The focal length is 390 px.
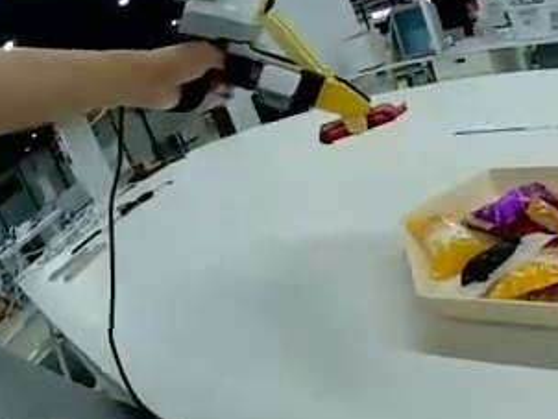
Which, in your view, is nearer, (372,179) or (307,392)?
(307,392)

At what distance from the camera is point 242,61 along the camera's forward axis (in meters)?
0.303

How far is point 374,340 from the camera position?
24.7cm

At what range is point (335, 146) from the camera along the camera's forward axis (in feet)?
2.632

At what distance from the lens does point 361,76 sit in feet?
8.918

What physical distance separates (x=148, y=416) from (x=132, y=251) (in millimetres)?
520

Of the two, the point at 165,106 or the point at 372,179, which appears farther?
the point at 372,179

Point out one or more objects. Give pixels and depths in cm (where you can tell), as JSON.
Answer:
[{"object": "red packet", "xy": [383, 113], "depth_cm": 32.2}, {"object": "black cable", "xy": [111, 270]}]

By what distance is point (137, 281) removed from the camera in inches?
22.95

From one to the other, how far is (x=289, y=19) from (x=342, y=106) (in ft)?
9.672

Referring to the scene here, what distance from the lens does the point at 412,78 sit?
8.537 ft

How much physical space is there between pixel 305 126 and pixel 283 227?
744 millimetres

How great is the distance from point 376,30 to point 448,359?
113.31 inches

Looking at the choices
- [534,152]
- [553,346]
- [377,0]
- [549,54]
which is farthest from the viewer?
[377,0]

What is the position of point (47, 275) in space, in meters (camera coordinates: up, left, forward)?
(-0.170, 0.751, 1.071)

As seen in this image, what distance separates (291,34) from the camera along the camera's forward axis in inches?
12.52

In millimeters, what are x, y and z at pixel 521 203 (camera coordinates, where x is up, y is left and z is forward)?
(10, -180, 252)

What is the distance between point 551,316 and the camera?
17.3 centimetres
